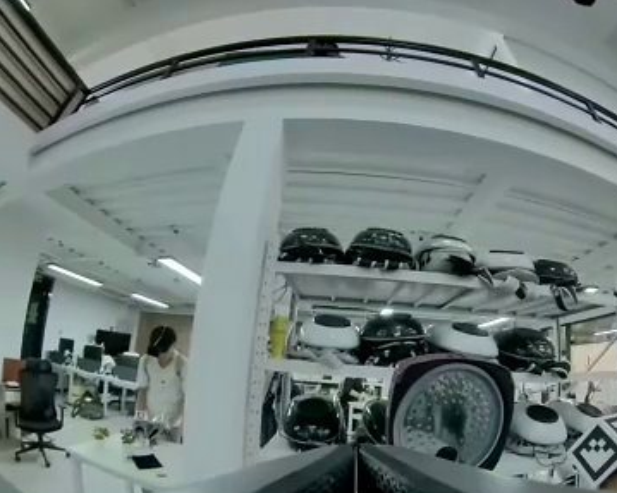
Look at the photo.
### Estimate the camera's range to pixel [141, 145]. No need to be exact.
65 inches, roughly.

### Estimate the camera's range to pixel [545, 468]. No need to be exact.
22 inches, roughly.

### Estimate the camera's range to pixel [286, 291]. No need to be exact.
58 inches, roughly.

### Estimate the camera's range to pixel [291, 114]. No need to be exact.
55 inches, roughly.

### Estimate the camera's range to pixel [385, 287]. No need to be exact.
49 inches, roughly.

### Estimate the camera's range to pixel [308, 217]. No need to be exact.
110 inches, roughly.

